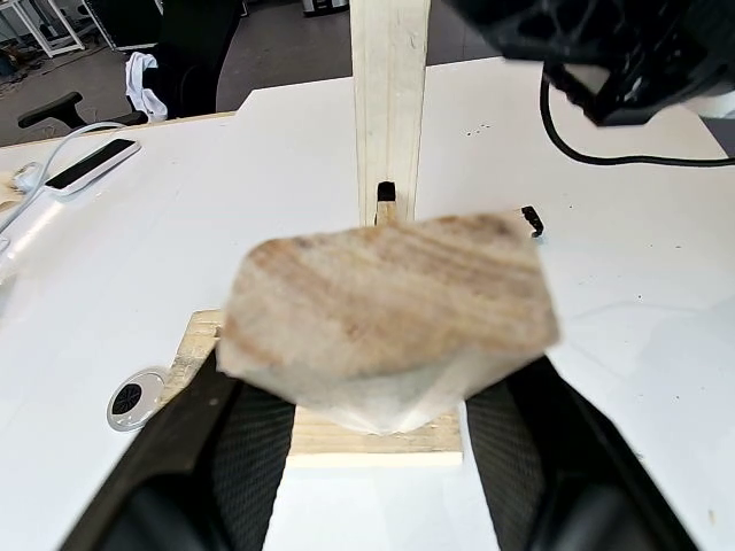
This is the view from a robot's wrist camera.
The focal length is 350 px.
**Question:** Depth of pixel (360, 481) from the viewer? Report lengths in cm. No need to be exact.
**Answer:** 21

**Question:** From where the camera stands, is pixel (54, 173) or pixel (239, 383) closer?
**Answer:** pixel (239, 383)

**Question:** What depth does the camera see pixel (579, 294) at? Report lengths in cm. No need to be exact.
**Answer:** 28

